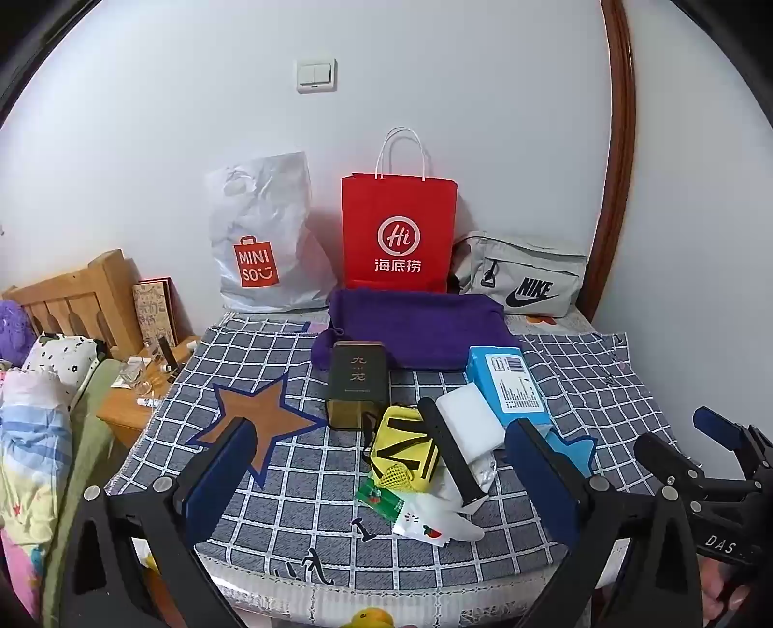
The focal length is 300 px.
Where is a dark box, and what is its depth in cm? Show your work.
Position in the image: (358, 382)
Opposite edges: (327, 385), (388, 385)
Size in the image = 388 - 327 = 61 px
Real size ≈ 7.7 cm
Distance from the camera = focal length × real size / size in the image = 300 × 7.7 / 61 = 37.9 cm
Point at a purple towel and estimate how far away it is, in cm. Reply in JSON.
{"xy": [425, 330], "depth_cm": 57.5}
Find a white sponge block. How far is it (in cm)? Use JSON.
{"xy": [473, 423], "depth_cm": 29.9}
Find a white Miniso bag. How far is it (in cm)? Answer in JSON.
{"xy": [275, 266], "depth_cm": 51.6}
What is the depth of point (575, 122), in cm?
49.5
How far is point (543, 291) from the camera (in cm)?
60.9
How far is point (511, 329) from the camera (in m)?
0.601
